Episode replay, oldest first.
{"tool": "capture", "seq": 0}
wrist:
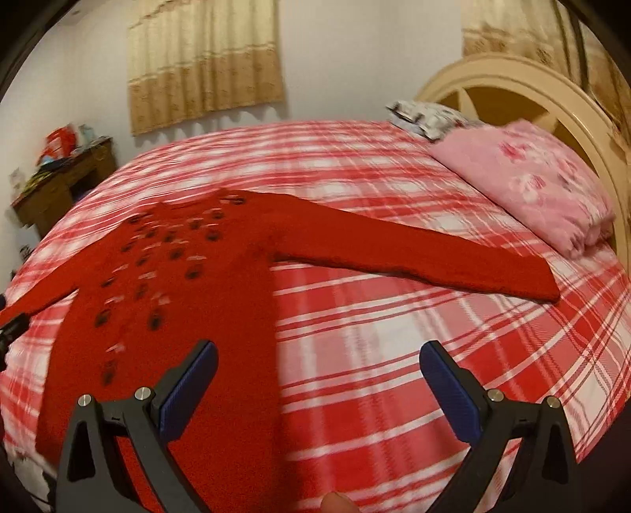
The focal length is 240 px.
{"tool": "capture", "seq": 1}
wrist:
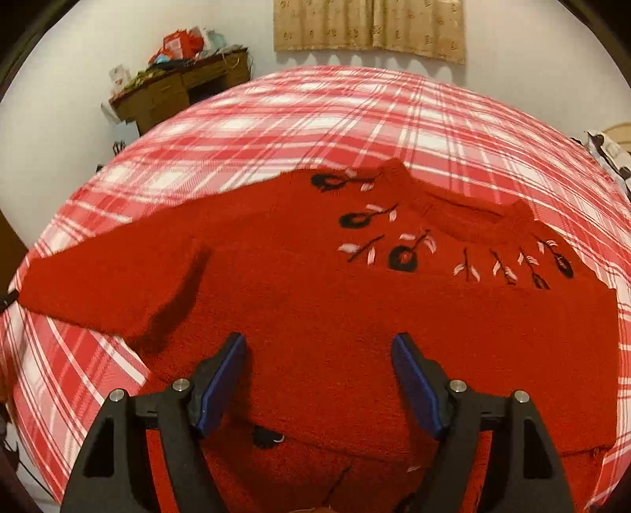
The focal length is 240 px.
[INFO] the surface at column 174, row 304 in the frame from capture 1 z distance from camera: 0.131 m
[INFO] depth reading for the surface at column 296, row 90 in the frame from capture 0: 1.728 m
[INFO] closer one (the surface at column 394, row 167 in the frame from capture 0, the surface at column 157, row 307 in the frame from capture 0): the surface at column 157, row 307 in the frame from capture 0
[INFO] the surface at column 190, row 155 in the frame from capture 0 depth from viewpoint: 0.767 m
